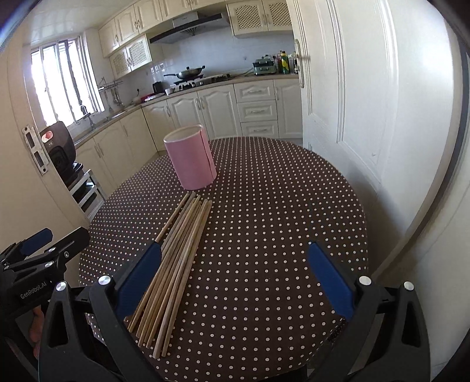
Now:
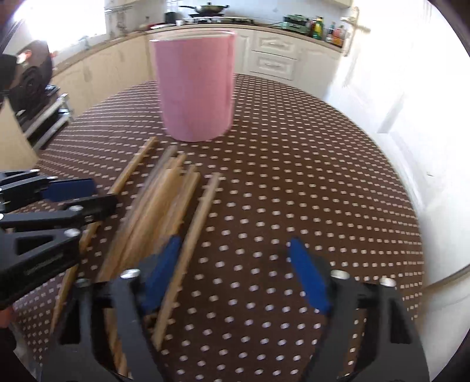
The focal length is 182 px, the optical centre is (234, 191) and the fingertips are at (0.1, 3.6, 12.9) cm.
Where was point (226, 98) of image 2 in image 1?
[209, 165]
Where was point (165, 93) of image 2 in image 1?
[177, 167]
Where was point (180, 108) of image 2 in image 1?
[187, 174]
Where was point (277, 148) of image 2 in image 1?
[254, 183]
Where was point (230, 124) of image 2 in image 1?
[217, 176]
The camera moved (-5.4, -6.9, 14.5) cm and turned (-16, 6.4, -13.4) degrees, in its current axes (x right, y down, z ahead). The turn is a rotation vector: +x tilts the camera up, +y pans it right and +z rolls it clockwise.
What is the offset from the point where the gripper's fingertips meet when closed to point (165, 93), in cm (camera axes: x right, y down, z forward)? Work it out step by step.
Match in image 1: (177, 167)
Lens distortion: too large to triangulate
Depth ~ 13.9 cm
Right of the camera ~ -6.3 cm
Down from the camera ~ -8.9 cm
From the fingertips = (right, down, depth) - fingertips = (-6.3, -8.9, 13.9) - (0.1, 3.6, 12.9) = (-6.4, -12.5, 1.0) cm
Between the fingers? no
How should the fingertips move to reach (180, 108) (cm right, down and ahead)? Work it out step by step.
Match in image 1: (187, 174)
Lens distortion: too large to triangulate
Depth ~ 14.6 cm
Right of the camera ~ -4.8 cm
Down from the camera ~ -7.4 cm
From the fingertips = (right, down, depth) - fingertips = (-4.8, -7.4, 14.6) - (0.1, 3.6, 12.9) = (-4.9, -11.0, 1.7) cm
Between the fingers? no
